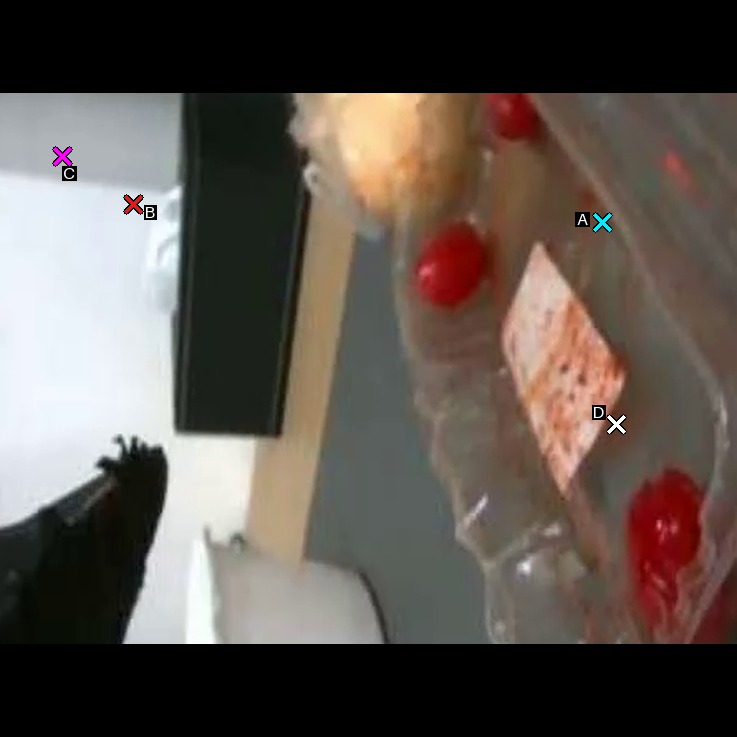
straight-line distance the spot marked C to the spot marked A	0.636 meters
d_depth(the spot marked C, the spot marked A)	0.528 meters
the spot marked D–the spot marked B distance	0.612 meters
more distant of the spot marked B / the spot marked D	The spot marked B
